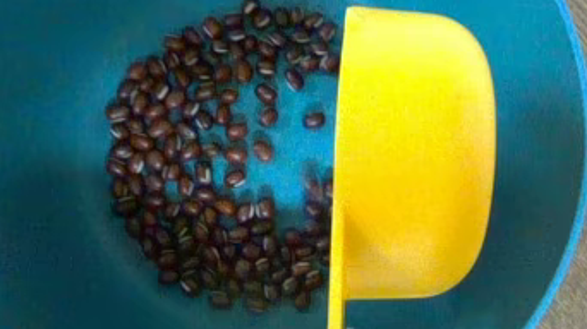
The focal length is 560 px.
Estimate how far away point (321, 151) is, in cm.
19.8
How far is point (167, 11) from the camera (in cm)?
19.2
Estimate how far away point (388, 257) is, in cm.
10.8
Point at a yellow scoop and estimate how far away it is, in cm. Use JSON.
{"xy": [416, 93], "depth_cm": 10.9}
